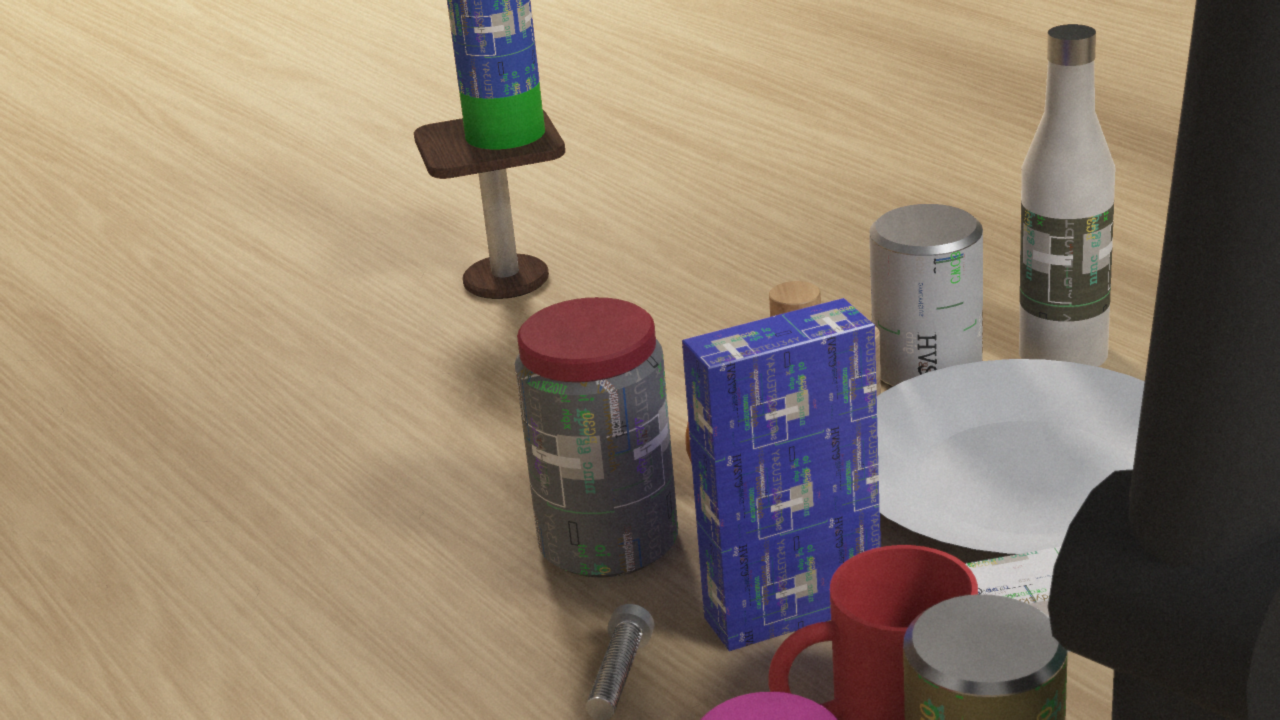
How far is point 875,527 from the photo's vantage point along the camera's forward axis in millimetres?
1069

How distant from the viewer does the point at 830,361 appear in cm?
100.9

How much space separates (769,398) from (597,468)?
13.7 cm

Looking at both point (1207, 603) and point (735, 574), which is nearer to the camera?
point (1207, 603)

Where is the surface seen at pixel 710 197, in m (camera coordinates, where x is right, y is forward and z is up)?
(0.059, 1.609, 0.135)

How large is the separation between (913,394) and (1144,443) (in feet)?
1.669

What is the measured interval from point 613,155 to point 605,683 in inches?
30.25

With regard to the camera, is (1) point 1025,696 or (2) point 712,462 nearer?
(1) point 1025,696

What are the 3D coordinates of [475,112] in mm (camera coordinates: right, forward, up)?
(-120, 1413, 181)

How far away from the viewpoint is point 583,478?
3.614 feet

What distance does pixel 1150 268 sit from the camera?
4.696 ft

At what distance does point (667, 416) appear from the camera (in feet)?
3.687

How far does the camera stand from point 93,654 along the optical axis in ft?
3.659

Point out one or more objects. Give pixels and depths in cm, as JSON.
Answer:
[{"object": "bolt", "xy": [619, 658], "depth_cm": 104.1}, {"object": "plate", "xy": [1002, 449], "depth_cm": 122.1}]

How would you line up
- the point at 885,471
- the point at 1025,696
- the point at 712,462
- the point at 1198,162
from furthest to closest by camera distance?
the point at 885,471 > the point at 712,462 > the point at 1025,696 > the point at 1198,162

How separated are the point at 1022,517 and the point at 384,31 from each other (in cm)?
112.3

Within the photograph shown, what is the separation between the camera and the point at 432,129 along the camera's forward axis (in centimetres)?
146.8

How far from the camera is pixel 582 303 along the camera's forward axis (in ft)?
3.704
